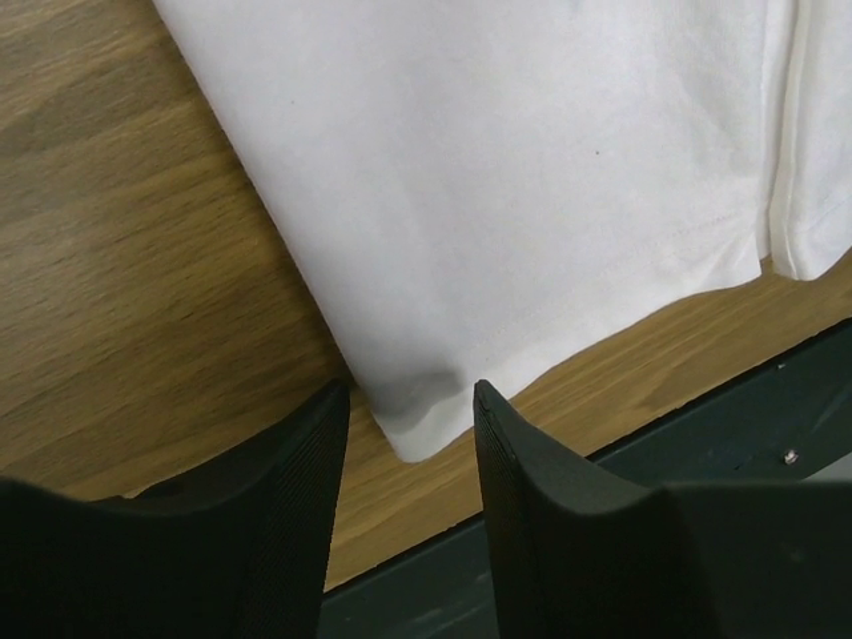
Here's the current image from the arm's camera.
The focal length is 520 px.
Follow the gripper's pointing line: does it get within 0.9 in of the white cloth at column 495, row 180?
No.
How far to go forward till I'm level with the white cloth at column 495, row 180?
1.1 in.
